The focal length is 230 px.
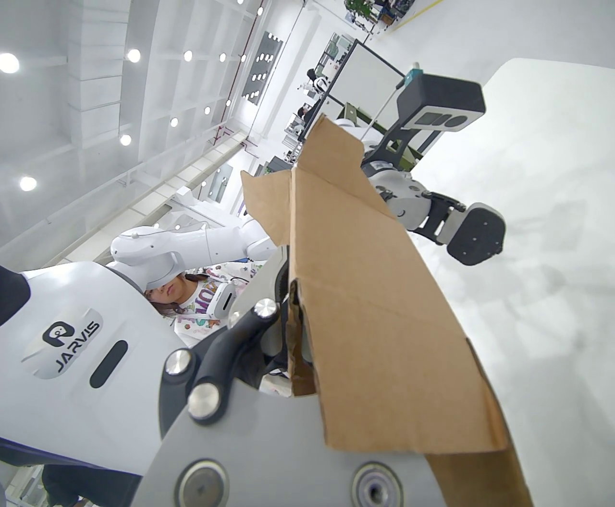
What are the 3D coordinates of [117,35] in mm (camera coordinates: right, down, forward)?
(-2879, -3219, 3246)

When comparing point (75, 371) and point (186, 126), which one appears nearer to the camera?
point (75, 371)

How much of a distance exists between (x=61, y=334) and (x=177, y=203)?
608.9 cm

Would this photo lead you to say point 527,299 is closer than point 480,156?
Yes

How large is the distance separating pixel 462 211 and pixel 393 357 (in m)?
0.20

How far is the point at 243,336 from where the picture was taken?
0.07 metres

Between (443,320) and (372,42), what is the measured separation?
568.3cm

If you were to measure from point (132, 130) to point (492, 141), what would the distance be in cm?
585.8

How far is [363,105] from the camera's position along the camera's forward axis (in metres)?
1.42

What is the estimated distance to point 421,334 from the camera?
8.2 cm

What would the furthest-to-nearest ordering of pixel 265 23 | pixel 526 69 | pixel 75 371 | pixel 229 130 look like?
pixel 229 130 > pixel 265 23 > pixel 526 69 > pixel 75 371

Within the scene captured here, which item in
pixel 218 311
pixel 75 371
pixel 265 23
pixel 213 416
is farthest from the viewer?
pixel 265 23

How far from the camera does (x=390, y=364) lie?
0.07 m

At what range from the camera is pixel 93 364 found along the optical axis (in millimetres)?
292

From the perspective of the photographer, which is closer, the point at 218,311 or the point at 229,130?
the point at 218,311

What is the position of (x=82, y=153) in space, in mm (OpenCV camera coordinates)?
(-3817, -1517, 3754)

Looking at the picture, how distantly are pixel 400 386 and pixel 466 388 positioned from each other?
1.28 inches

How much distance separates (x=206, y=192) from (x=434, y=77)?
6810mm

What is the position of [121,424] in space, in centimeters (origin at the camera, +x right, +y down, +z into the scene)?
(-25.9, 26.7, 30.0)

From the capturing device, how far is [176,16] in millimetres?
3815

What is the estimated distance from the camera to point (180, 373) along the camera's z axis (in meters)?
0.06

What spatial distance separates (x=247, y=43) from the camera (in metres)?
5.82

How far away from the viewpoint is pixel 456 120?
19.2 cm
